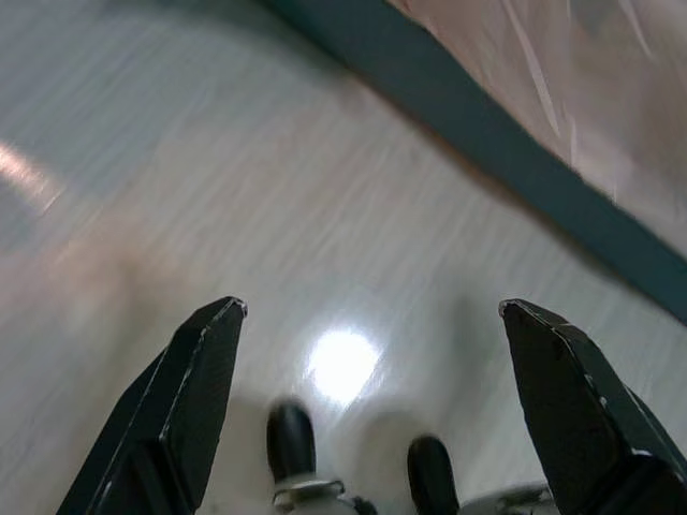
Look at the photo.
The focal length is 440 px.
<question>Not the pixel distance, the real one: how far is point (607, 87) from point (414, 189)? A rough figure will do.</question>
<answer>About 37 cm</answer>
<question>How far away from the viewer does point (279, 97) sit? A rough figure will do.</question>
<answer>About 82 cm</answer>
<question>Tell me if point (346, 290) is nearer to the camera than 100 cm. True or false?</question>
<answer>True</answer>
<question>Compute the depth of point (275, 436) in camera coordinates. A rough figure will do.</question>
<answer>About 63 cm</answer>
